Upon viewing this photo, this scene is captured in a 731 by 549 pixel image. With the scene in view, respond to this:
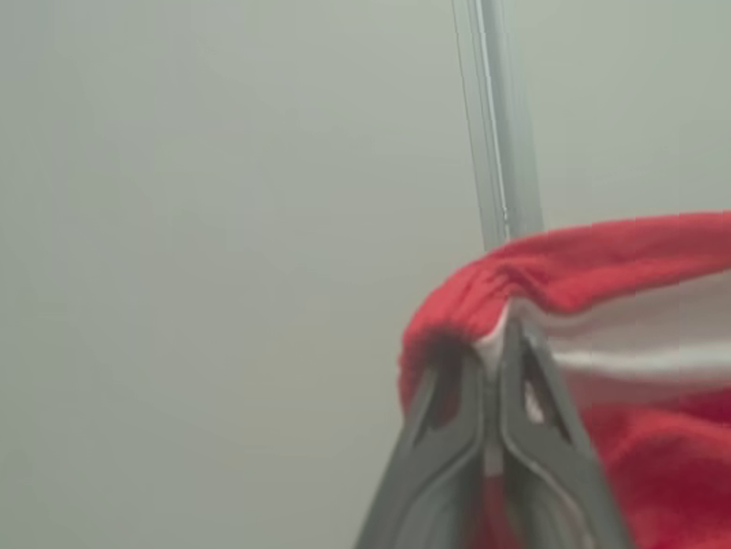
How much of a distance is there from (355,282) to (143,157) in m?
0.217

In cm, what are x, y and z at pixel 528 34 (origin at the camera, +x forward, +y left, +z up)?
(74.1, -18.4, 27.2)

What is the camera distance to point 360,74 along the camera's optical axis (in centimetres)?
69.4

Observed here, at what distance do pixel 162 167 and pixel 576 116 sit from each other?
0.441m

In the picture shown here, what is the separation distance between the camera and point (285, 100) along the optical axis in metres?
0.676

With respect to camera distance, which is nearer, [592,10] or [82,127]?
[82,127]

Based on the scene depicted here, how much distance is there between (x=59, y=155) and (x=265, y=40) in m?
0.208

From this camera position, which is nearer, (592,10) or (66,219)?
(66,219)

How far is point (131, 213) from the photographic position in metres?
0.637

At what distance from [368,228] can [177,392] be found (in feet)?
0.760

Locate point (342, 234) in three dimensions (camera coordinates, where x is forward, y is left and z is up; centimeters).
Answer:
(68.0, 1.9, 4.0)

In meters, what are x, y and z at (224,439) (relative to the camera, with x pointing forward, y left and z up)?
(0.641, 0.124, -0.150)

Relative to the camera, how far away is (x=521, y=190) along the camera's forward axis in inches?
28.73

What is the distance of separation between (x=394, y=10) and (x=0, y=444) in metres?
0.534

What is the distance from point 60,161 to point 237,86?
0.164m

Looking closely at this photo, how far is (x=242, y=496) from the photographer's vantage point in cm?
64.1

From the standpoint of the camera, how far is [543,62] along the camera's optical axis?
744mm

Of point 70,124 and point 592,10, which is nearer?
point 70,124

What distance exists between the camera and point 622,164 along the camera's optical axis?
29.90 inches

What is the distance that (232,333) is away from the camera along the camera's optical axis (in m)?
0.650

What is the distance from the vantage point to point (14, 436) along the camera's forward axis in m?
0.603
